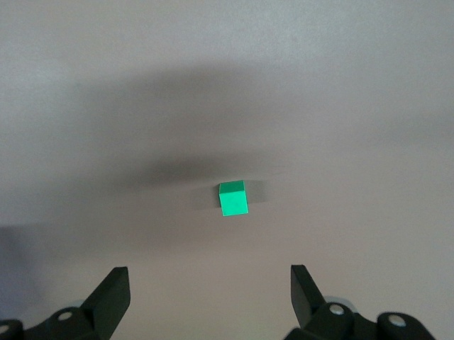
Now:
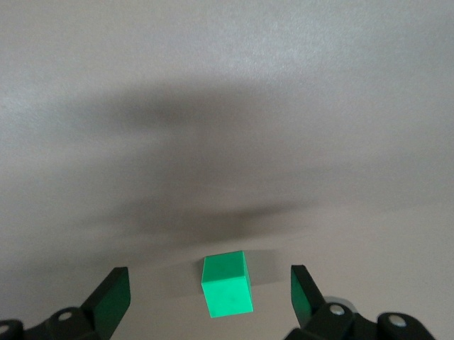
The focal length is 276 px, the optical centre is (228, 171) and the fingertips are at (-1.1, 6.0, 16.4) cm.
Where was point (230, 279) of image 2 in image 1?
[235, 192]
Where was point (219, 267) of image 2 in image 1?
[229, 187]
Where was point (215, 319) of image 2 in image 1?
[225, 217]
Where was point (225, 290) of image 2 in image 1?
[232, 199]
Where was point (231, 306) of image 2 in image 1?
[235, 209]
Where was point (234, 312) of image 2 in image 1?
[237, 213]
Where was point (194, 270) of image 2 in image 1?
[211, 191]
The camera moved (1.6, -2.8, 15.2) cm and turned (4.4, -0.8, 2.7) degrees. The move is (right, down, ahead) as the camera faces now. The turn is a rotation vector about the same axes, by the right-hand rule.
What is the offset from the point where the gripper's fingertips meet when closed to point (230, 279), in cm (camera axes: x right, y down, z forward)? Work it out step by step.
Same point in image 1: (235, 192)
Lens distortion: small
Without the rotation = (235, 192) rotated by (-4.4, 0.8, -2.7) degrees = (240, 213)
Disparity in y = 213 − 279 = -66 px
Pixels from centre = 213 − 171 = 42 px
Depth = (focal length × move down − pixels from centre × move ahead) / disparity = (276 × (-2.8) − 42 × 15.2) / (-66) = (-772.8 − 638.4) / (-66) = -1411.2 / (-66) = 21.4 cm
Right of the camera = (x − centre x) × depth / focal length = (230 − 228) × 21.4 / 276 = 0.2 cm
Down from the camera = (y − centre y) × depth / focal length = (279 − 171) × 21.4 / 276 = 8.4 cm
Offset = (right, down, depth) − fingertips = (0.2, 8.4, 21.4) − (-1.1, 6.0, 16.4) = (1.3, 2.4, 5.0) cm
Between the fingers? no
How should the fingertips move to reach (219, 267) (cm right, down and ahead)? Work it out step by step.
Same point in image 1: (229, 187)
Lens distortion: small
Without the rotation = (229, 187) rotated by (-4.4, 0.8, -2.7) degrees = (234, 208)
Disparity in y = 208 − 267 = -59 px
Pixels from centre = 208 − 171 = 37 px
Depth = (focal length × move down − pixels from centre × move ahead) / disparity = (276 × (-2.8) − 37 × 15.2) / (-59) = (-772.8 − 562.4) / (-59) = -1335.2 / (-59) = 22.6 cm
Right of the camera = (x − centre x) × depth / focal length = (219 − 228) × 22.6 / 276 = -0.7 cm
Down from the camera = (y − centre y) × depth / focal length = (267 − 171) × 22.6 / 276 = 7.9 cm
Offset = (right, down, depth) − fingertips = (-0.7, 7.9, 22.6) − (-1.1, 6.0, 16.4) = (0.4, 1.9, 6.2) cm
Between the fingers? no
